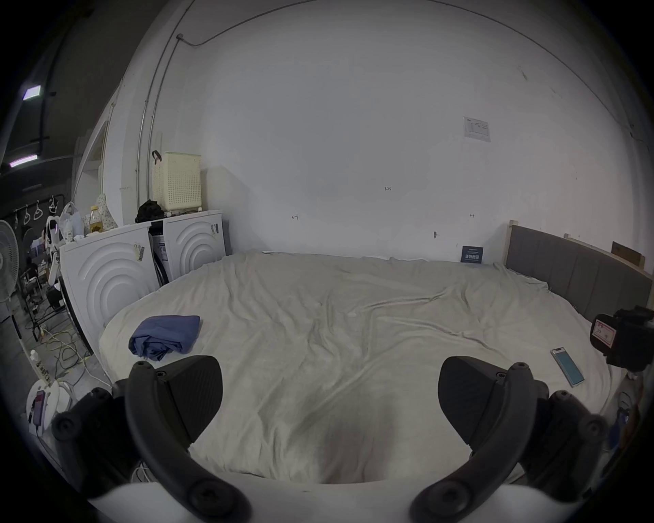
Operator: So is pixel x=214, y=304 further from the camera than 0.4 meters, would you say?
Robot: Yes.
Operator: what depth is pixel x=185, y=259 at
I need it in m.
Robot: Approximately 1.039 meters.
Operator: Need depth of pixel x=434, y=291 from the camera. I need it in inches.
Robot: Approximately 27.5 inches.
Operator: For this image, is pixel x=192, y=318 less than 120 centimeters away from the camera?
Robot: Yes.
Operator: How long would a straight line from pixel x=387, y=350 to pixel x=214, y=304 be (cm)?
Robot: Approximately 59.3 centimeters.
